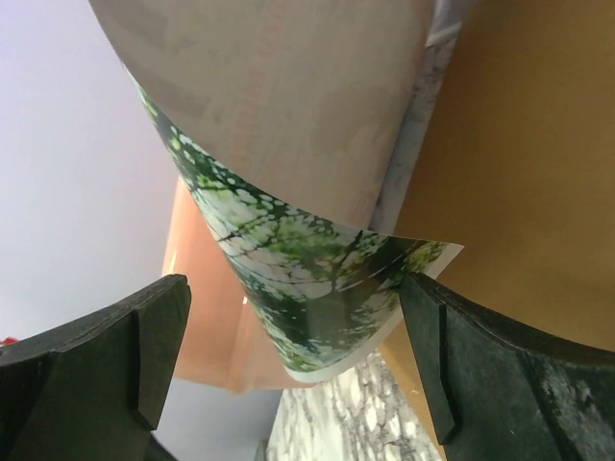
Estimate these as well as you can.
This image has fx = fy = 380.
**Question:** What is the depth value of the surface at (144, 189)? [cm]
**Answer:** 58.8 cm.

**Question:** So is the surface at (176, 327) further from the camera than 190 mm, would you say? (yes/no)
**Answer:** No.

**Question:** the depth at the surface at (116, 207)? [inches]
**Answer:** 23.2 in.

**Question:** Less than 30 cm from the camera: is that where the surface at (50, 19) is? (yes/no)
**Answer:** No.

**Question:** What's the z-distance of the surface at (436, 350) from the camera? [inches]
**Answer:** 4.3 in.

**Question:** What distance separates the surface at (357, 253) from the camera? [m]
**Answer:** 0.122 m.

